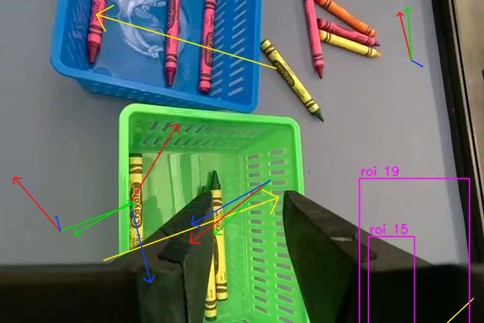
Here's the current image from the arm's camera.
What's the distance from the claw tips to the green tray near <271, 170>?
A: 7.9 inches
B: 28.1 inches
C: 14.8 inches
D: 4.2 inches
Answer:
D
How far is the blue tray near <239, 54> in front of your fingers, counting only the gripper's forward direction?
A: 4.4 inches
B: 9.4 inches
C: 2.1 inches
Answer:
A
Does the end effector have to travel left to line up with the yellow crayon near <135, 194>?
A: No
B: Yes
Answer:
B
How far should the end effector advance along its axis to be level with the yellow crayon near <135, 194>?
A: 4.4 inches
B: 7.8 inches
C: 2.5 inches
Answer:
C
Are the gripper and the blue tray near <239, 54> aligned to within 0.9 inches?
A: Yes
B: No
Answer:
B
